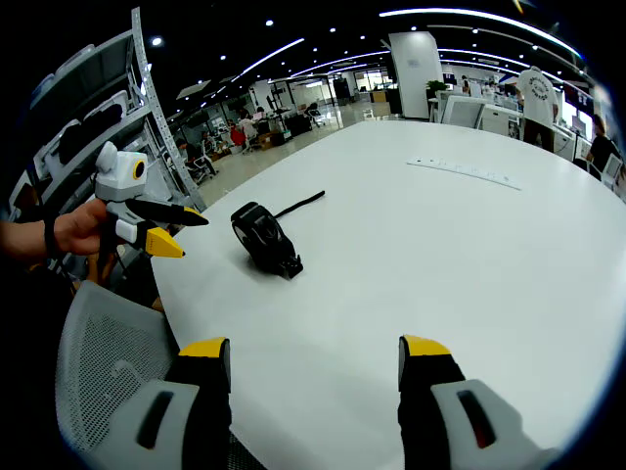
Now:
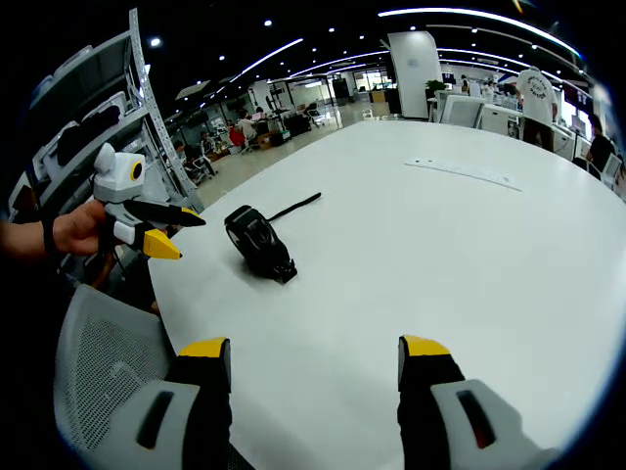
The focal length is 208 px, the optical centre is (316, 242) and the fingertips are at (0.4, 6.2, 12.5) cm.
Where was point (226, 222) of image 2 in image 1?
[232, 219]
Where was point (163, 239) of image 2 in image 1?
[166, 237]
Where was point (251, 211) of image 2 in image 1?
[258, 208]
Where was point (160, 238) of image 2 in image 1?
[163, 236]
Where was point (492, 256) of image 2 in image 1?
[492, 253]
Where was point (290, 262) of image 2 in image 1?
[296, 258]
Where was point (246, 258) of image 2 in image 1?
[252, 255]
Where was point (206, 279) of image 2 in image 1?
[208, 278]
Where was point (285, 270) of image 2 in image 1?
[291, 266]
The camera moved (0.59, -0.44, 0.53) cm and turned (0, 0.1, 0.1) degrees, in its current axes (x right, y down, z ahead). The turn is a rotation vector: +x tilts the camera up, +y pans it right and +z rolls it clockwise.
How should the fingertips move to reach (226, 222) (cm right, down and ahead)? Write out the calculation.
Match in image 1: (232, 219)
Lens distortion: small
With the camera's turn undone = (232, 219) rotated by (0, -0.1, -0.1) degrees = (232, 219)
Parallax in x = 232 - 226 = 6 px, too small to triangulate
Estimated depth ≈ 26.3 cm
Right of the camera ≈ -12.2 cm
Down from the camera ≈ -2.6 cm
Offset = (right, down, depth) - fingertips = (-12.2, -2.6, 26.3) - (0.4, 6.2, 12.5) = (-12.6, -8.8, 13.8) cm
Between the fingers? no
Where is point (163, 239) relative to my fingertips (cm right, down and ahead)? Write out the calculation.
Match in image 1: (166, 237)
Lens distortion: too large to triangulate
Estimated depth ≈ 18.5 cm
Right of the camera ≈ -16.9 cm
Down from the camera ≈ -0.3 cm
Offset = (right, down, depth) - fingertips = (-16.9, -0.3, 18.5) - (0.4, 6.2, 12.5) = (-17.3, -6.5, 6.0) cm
Between the fingers? no
